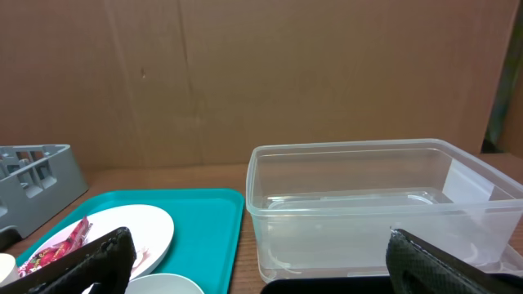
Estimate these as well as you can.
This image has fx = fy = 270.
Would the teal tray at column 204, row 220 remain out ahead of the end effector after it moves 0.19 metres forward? yes
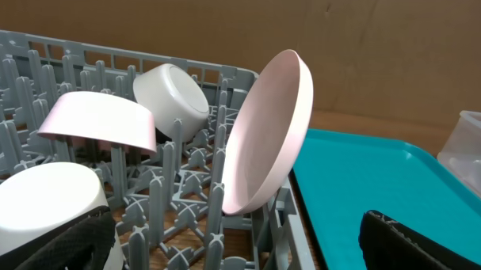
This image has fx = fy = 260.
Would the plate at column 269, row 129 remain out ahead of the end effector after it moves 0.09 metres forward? yes
